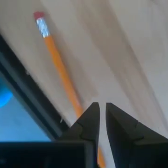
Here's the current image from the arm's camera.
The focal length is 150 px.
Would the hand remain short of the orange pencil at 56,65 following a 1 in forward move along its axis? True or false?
True
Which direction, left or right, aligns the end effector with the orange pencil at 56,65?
Left
